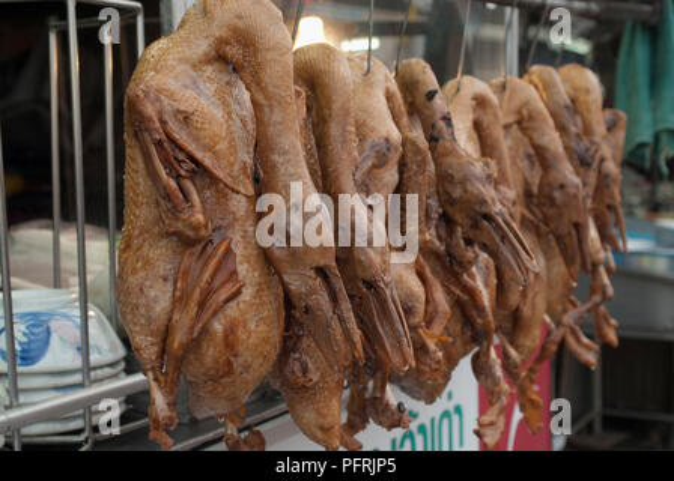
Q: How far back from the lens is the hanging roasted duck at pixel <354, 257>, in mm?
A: Around 1003 millimeters.
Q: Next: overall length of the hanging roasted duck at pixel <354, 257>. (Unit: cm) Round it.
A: Somewhere around 40 centimeters.
